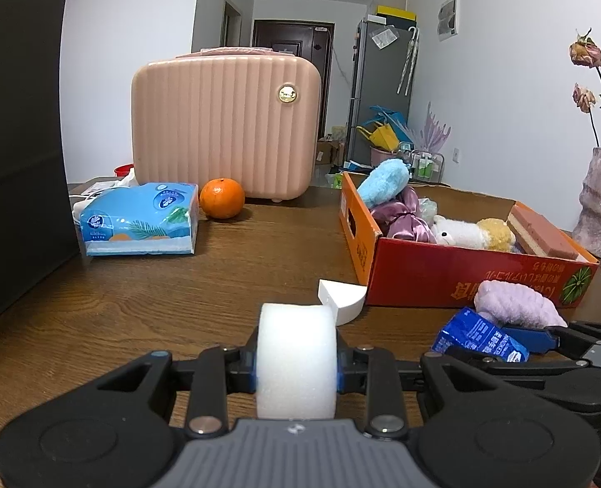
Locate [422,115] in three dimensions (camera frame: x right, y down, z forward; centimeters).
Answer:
(104.2, -110.6, 236.6)

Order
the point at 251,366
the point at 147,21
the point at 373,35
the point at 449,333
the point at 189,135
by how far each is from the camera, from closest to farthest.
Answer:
the point at 251,366
the point at 449,333
the point at 189,135
the point at 147,21
the point at 373,35

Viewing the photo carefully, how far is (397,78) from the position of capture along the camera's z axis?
8.563 feet

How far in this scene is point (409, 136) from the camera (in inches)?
86.93

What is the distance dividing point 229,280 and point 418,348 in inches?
7.44

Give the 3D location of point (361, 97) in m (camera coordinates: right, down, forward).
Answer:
(0.587, -1.409, 2.726)

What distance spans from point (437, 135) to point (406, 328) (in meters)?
2.204

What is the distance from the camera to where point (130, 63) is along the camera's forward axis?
216.0 centimetres

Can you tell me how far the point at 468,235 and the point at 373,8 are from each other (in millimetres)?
4058

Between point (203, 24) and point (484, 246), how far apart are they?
2984 millimetres

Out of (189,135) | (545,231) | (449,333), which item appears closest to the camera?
(449,333)

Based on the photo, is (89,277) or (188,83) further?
(188,83)

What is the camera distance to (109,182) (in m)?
0.574

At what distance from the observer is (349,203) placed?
387 millimetres

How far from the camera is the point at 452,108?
1783 millimetres

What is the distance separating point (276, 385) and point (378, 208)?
304 millimetres

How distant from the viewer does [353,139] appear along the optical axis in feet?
9.583

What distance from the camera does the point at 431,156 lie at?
1.903 m

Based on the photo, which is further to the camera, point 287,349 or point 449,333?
point 449,333

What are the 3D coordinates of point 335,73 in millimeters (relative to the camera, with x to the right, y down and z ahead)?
(528, -2534, 4131)

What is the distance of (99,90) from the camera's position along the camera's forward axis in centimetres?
225.5

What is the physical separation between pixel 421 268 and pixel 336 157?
13.113 ft

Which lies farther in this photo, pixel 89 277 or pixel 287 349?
pixel 89 277
